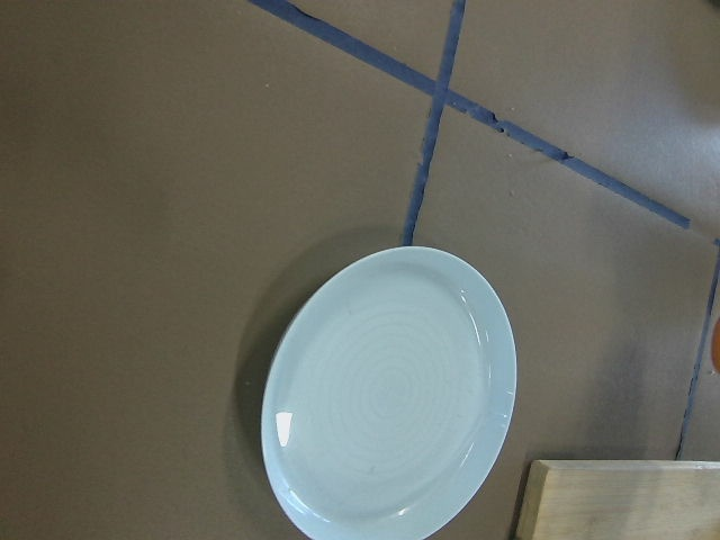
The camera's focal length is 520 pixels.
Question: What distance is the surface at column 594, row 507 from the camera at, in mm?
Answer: Approximately 440 millimetres

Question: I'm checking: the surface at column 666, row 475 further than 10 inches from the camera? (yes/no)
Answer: Yes

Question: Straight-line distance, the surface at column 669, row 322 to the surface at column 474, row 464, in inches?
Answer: Approximately 10.8 inches

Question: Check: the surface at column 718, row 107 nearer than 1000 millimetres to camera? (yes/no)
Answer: Yes

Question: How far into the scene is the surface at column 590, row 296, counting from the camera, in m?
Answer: Approximately 0.434 metres

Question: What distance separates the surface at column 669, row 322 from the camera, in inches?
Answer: Approximately 19.9 inches

